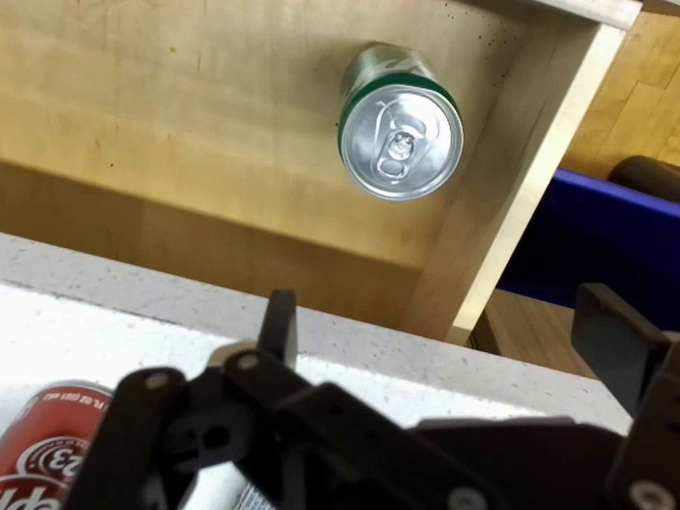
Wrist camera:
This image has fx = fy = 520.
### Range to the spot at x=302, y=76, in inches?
I'd say 12.3 inches.

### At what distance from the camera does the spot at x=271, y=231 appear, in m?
Around 0.365 meters.

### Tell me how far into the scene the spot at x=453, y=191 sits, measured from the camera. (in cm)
34.2 centimeters or so.

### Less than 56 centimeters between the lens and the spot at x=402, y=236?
Yes

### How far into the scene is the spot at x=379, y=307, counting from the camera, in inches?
About 15.3 inches from the camera.

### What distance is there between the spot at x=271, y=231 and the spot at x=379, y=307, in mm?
99 millimeters or so.

